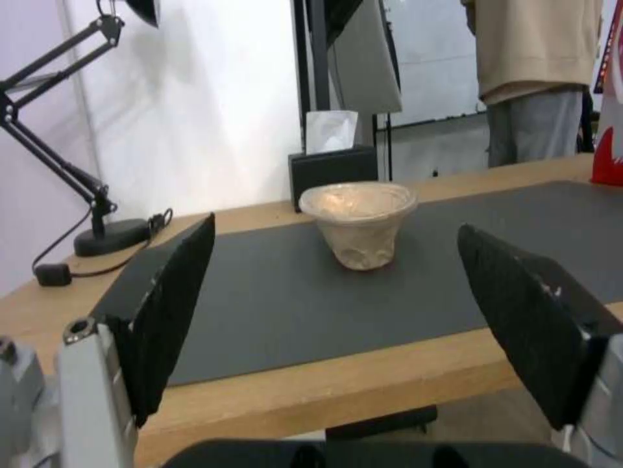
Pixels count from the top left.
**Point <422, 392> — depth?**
The depth is 26.0 centimeters.

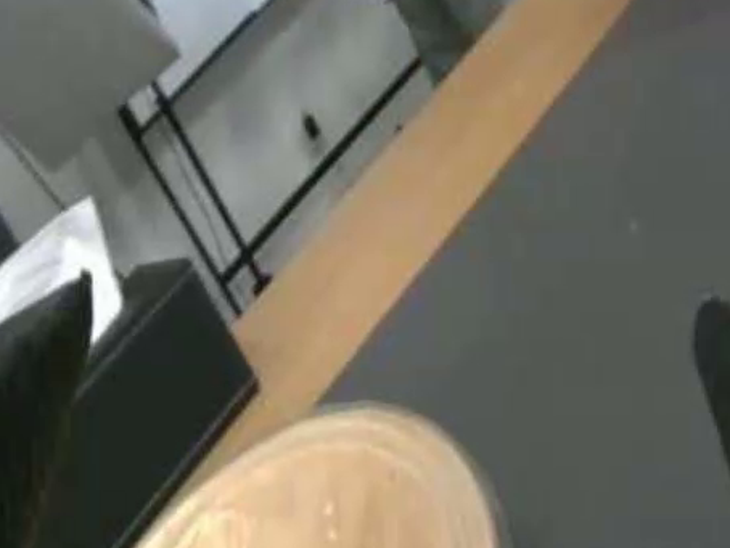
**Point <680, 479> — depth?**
The depth is 28.7 centimeters.

